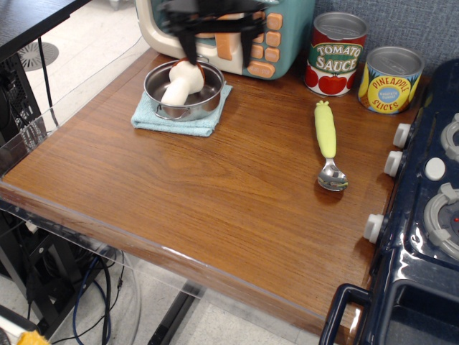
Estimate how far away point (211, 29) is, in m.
0.435
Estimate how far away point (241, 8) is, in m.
0.413
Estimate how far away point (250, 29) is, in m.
0.420
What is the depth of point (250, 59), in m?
0.451
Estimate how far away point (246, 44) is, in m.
0.435
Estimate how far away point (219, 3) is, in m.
0.405
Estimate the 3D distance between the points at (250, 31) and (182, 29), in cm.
6.7
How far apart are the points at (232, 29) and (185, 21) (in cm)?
4.7
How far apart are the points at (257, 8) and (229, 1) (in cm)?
3.1
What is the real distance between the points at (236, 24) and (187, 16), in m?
0.052
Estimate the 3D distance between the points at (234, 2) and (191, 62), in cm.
7.7
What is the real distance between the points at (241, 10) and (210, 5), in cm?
2.9
